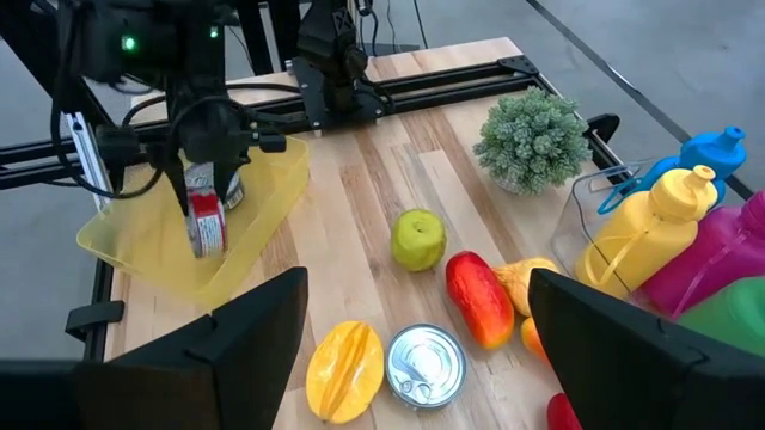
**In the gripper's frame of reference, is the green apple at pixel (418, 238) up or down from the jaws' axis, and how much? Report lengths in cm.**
down: 13.0 centimeters

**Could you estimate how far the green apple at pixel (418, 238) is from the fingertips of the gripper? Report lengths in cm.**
about 35.4 centimeters

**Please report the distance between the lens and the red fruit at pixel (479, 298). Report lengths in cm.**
about 43.2 centimeters

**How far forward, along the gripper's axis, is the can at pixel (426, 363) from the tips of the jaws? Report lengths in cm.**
about 23.0 centimeters

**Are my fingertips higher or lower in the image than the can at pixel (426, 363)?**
higher

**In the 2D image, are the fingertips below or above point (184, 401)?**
above

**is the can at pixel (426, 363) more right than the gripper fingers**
yes

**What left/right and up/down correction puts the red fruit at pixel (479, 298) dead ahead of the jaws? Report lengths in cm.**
right: 9.8 centimeters / down: 18.1 centimeters

